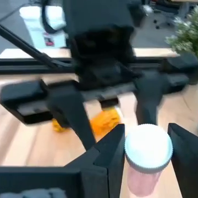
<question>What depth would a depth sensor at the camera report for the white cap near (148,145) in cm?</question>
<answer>About 9.0 cm</answer>
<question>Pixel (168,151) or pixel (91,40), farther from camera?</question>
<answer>Pixel (91,40)</answer>
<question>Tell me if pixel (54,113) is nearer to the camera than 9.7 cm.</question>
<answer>No</answer>
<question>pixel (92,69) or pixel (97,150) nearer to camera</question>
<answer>Pixel (97,150)</answer>
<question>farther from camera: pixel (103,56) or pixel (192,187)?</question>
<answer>Pixel (103,56)</answer>
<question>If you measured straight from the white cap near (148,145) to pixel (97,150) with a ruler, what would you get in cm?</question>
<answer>About 3.3 cm</answer>
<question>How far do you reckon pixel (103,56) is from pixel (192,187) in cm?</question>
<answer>About 13.6 cm</answer>
